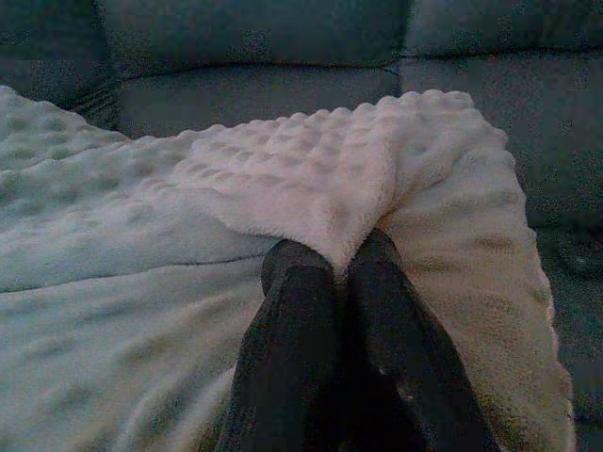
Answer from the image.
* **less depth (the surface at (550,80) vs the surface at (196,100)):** the surface at (550,80)
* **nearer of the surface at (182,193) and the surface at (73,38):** the surface at (182,193)
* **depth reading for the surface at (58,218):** 13.5 cm
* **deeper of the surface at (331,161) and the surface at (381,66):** the surface at (381,66)
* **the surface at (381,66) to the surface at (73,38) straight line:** 50.2 cm
